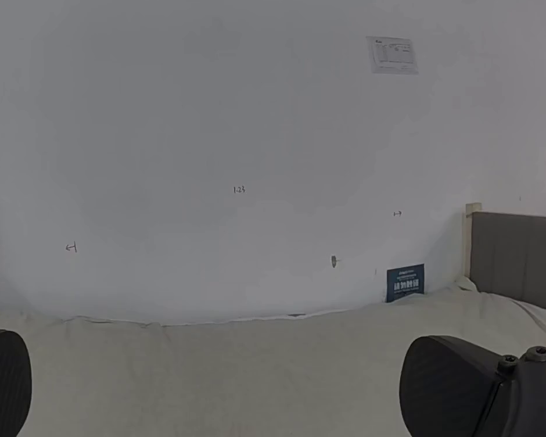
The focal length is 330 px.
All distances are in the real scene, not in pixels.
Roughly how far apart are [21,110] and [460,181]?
185.6 centimetres

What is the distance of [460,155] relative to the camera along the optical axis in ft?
4.23

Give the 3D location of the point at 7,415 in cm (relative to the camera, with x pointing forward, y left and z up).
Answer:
(6.1, 6.9, -5.9)

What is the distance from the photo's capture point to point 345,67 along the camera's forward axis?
3.883 feet

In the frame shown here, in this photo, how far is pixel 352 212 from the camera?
123.2 cm

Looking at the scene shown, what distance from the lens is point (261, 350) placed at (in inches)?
35.53

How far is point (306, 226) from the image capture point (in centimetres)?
120.9

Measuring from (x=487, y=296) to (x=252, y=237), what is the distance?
90.6 cm

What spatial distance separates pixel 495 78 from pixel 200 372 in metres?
1.72

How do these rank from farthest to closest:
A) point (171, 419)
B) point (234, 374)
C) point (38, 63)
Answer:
point (38, 63) → point (234, 374) → point (171, 419)

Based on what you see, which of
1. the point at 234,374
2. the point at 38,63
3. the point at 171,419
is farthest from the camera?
the point at 38,63

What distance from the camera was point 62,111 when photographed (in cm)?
103.7

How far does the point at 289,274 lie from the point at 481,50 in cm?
138.2

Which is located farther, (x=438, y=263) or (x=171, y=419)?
(x=438, y=263)

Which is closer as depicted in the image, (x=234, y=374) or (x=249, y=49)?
(x=234, y=374)

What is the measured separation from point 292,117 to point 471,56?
96.1 cm

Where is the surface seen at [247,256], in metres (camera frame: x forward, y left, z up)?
(1.186, 0.088, -0.138)

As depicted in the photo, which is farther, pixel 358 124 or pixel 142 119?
pixel 358 124

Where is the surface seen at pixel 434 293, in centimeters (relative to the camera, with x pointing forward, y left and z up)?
(122.6, -64.9, -31.1)

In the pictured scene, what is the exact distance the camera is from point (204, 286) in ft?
3.84

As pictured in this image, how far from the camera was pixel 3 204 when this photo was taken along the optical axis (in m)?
1.03

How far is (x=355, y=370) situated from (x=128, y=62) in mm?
1248

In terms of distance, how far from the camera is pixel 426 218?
128.2 centimetres
